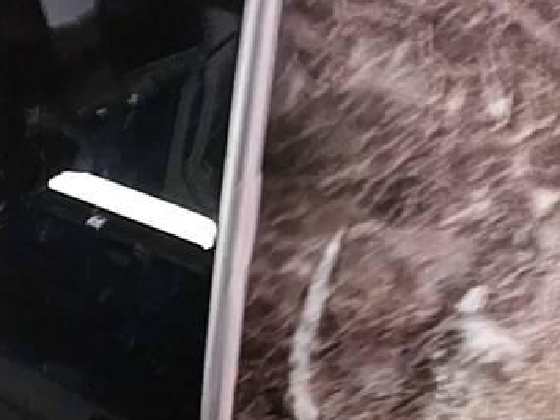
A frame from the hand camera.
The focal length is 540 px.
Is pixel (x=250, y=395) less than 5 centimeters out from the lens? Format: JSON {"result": false}
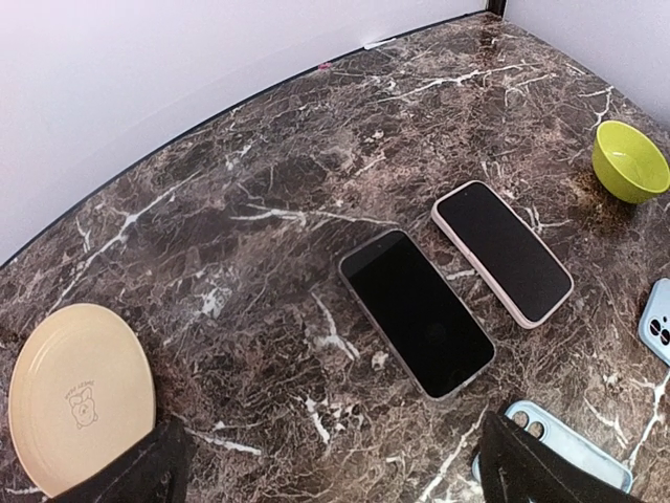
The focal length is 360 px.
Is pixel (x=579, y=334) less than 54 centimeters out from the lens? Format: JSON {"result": true}
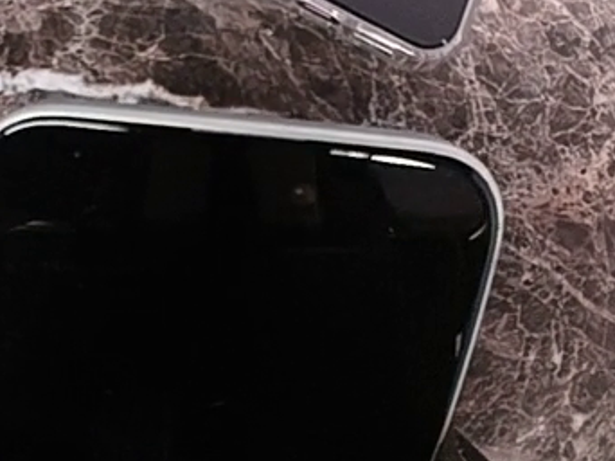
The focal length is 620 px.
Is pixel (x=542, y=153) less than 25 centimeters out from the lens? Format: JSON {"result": true}
